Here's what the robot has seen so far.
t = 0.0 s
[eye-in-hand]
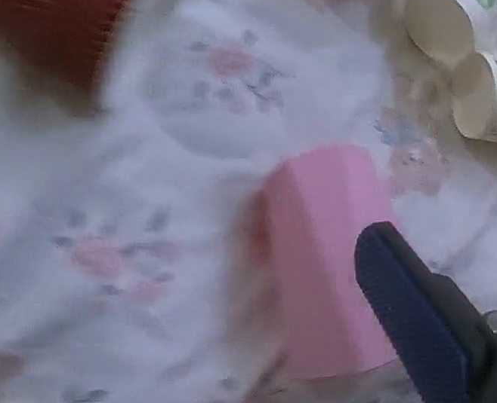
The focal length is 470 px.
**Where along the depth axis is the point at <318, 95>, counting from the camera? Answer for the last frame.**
24.9 cm

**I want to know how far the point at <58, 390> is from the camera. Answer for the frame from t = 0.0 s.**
18.4 cm

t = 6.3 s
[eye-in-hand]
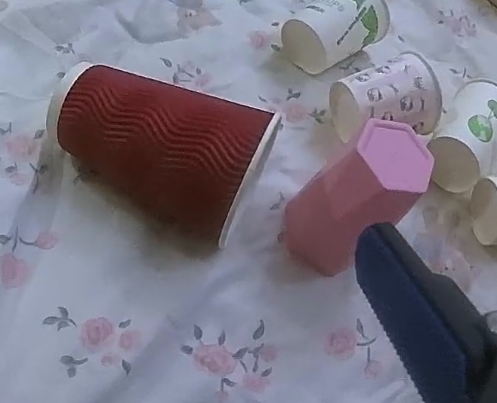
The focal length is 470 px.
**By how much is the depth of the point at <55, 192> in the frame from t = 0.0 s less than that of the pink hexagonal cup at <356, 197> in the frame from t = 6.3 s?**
5.9 cm

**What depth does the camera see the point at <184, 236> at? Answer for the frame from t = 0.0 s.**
21.7 cm

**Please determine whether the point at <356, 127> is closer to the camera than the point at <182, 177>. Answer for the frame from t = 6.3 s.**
No

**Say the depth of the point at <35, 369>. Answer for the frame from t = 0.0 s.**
18.2 cm

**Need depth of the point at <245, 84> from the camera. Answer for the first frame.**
23.5 cm

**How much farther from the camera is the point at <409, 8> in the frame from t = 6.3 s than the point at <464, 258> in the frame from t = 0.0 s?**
21.1 cm

